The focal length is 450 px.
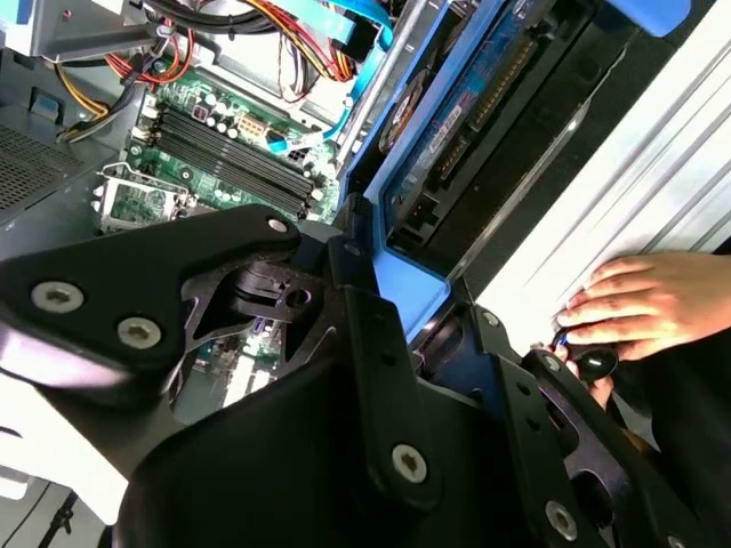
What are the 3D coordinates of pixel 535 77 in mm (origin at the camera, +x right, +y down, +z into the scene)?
(44, -50, 116)

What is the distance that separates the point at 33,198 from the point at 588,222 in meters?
0.441

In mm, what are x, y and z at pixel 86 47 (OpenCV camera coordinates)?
(-147, -119, 237)

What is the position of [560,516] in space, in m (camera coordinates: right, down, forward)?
(0.031, 0.039, 0.071)

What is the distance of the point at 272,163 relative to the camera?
367 millimetres

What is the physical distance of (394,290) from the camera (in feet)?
0.452

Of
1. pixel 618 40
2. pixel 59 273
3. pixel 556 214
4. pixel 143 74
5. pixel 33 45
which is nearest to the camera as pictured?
pixel 59 273

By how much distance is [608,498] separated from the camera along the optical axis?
0.095 metres

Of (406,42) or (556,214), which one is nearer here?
(406,42)

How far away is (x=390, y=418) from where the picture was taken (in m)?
0.071

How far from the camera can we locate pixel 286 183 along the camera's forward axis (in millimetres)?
375

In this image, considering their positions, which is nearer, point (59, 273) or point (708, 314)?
point (59, 273)

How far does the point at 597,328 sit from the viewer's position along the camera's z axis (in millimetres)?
422

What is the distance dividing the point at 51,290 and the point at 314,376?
4.3 centimetres

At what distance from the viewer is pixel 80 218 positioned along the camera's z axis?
0.360m

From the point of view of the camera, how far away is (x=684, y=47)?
1.128ft

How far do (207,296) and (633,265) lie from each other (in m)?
0.429

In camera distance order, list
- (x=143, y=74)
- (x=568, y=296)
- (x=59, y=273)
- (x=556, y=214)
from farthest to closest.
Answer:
(x=568, y=296), (x=556, y=214), (x=143, y=74), (x=59, y=273)

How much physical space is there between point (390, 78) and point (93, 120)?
0.247 m

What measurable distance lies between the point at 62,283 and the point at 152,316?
0.045 ft

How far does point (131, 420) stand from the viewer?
66 mm

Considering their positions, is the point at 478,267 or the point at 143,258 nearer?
the point at 143,258
